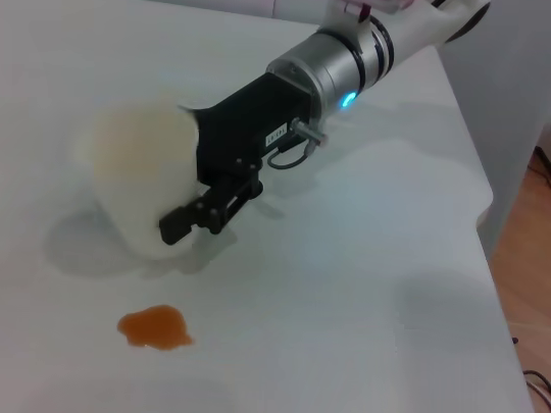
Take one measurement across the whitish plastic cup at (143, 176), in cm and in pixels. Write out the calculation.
Actual size ≈ 9.8 cm
Edge pixels: (143, 104), (143, 256)
Size in pixels = 256 - 104 = 152 px
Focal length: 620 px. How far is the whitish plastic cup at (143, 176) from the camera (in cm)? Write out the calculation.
Depth = focal length × actual size / size in pixels = 620 × 9.8 / 152 = 40.0 cm
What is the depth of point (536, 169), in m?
2.179
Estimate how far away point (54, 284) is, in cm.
38.1
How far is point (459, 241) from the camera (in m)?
0.463
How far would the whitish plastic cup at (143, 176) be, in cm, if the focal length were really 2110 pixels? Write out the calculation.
Depth = focal length × actual size / size in pixels = 2110 × 9.8 / 152 = 136.0 cm
